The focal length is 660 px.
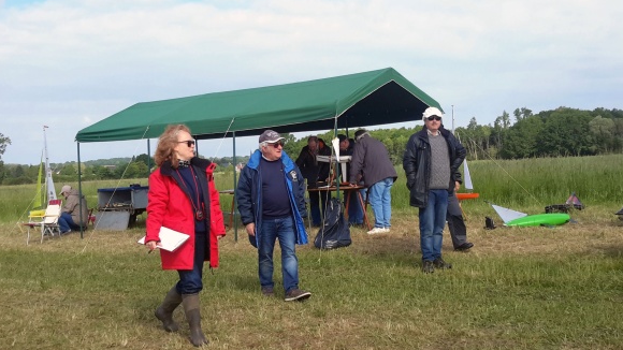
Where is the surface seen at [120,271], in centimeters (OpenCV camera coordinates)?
(-223, 112, 779)

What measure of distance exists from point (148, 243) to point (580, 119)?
109ft

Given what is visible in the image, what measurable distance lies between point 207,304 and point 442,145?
2.80 m

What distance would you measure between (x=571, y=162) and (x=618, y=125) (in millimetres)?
17599

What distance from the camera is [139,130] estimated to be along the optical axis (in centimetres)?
1098

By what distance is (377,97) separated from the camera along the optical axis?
35.2 ft

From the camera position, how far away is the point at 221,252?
8.85 meters

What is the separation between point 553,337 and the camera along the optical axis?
164 inches

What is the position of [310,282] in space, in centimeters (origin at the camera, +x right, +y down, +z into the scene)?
(0, 104, 640)

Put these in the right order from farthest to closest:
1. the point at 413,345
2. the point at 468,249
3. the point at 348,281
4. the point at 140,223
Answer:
1. the point at 140,223
2. the point at 468,249
3. the point at 348,281
4. the point at 413,345

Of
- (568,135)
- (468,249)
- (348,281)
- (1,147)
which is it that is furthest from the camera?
(1,147)

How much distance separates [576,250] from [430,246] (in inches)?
78.4

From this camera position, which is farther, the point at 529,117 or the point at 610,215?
the point at 529,117

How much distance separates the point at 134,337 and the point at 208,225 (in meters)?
1.00

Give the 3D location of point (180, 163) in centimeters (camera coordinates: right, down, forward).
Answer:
(-88, -8, 446)

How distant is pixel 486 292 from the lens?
5.58m

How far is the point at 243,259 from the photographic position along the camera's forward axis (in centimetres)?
818

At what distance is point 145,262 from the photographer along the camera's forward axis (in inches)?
330

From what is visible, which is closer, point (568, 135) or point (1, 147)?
point (568, 135)

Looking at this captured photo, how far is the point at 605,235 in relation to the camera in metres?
8.40

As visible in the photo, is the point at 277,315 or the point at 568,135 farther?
the point at 568,135

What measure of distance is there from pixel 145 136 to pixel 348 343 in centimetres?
731

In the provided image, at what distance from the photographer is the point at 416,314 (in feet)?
16.2
